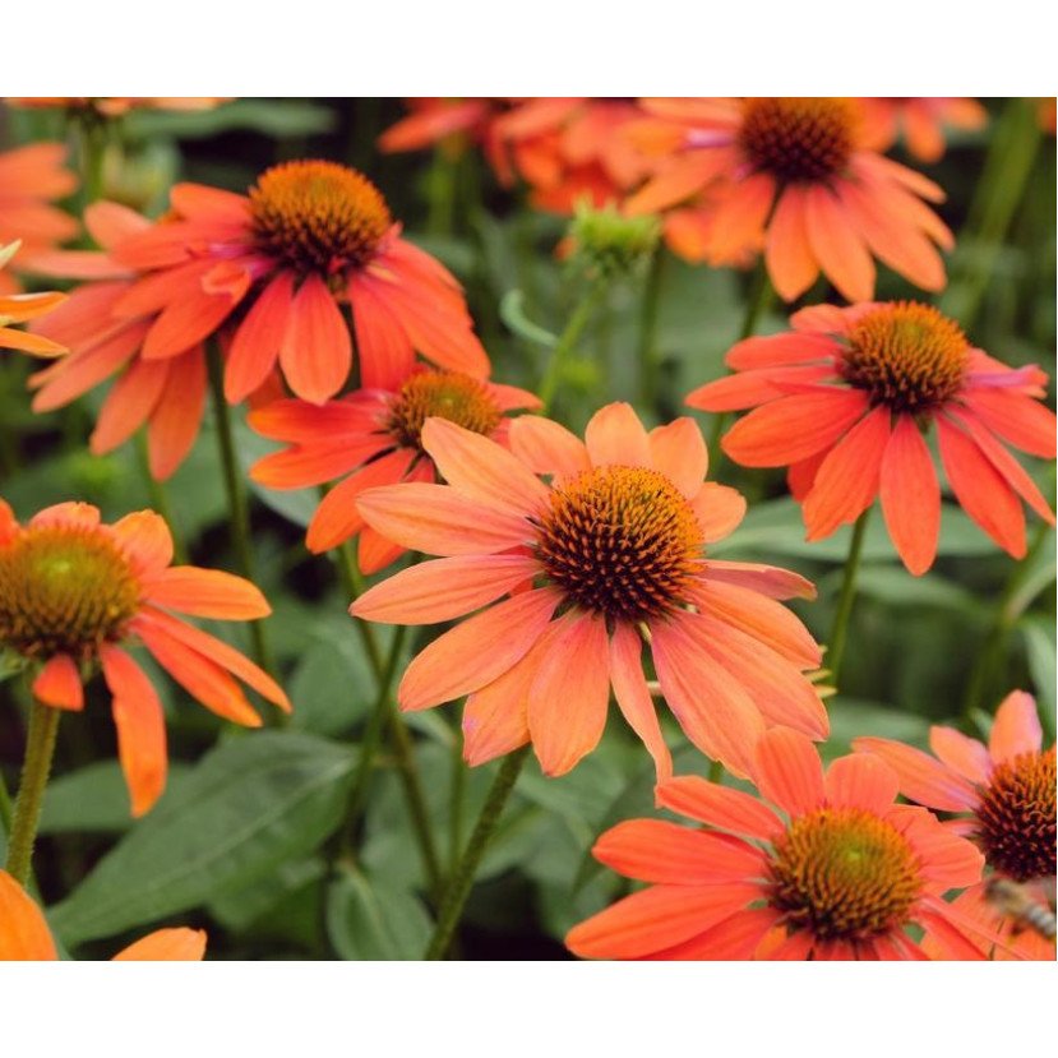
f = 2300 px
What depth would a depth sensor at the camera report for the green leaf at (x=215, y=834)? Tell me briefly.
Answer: Maybe 50.0 centimetres.
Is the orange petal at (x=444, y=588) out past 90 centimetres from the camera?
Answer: no
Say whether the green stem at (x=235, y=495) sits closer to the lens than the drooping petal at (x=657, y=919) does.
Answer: no
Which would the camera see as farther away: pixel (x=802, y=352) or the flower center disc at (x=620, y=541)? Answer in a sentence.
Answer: I'd go with pixel (x=802, y=352).
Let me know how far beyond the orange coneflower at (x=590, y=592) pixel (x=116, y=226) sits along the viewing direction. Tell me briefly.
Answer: 10.5 centimetres farther.
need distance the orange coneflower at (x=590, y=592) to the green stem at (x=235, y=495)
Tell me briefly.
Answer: Approximately 11.4 centimetres.
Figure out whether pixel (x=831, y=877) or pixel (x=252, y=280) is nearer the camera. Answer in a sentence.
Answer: It's pixel (x=831, y=877).
